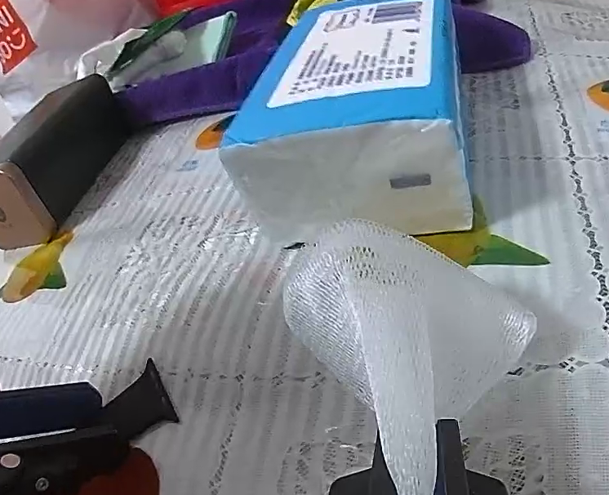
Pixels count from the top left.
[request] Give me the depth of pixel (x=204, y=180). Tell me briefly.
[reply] 292 millimeters from the camera.
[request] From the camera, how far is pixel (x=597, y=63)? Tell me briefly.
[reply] Its depth is about 267 millimeters.
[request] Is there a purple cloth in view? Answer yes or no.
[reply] yes
